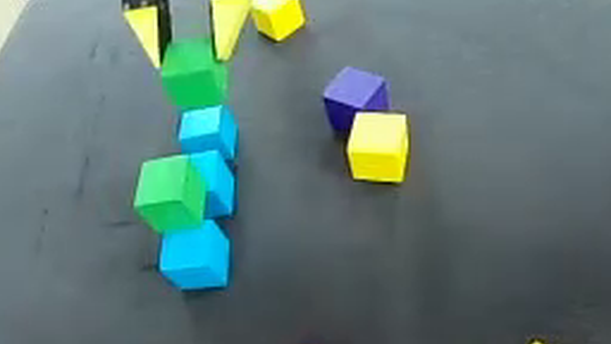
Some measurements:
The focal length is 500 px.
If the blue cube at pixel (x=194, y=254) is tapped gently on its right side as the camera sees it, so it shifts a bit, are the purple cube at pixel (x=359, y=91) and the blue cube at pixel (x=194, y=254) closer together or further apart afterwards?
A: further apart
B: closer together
A
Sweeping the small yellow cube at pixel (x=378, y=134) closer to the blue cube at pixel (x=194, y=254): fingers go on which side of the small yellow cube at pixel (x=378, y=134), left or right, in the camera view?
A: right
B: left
A
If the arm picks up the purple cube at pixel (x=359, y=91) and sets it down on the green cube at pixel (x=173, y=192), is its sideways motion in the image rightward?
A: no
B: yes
A
